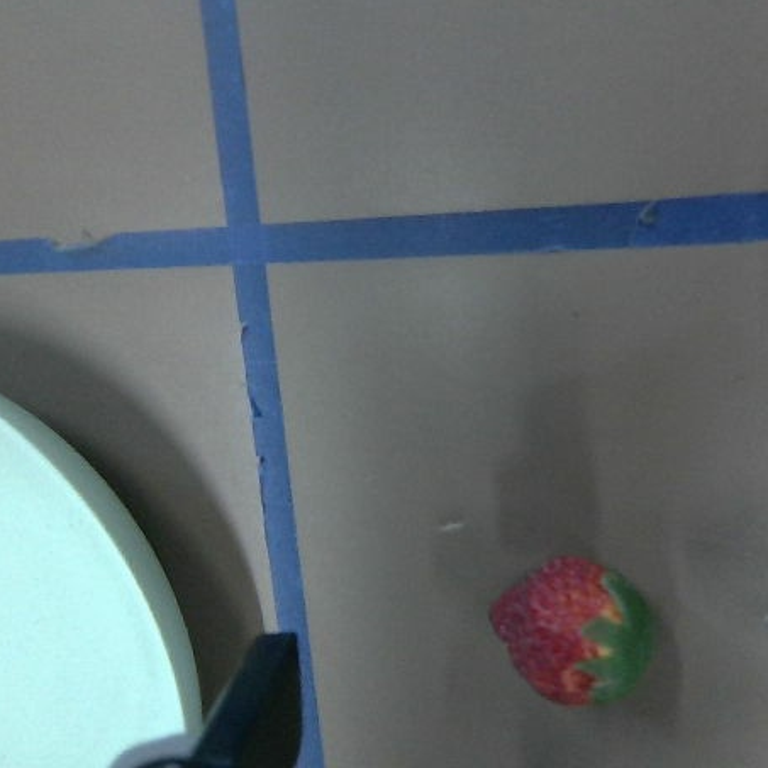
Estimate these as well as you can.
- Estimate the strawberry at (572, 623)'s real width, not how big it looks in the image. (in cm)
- About 3.1cm
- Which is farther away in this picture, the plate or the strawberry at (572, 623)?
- The plate
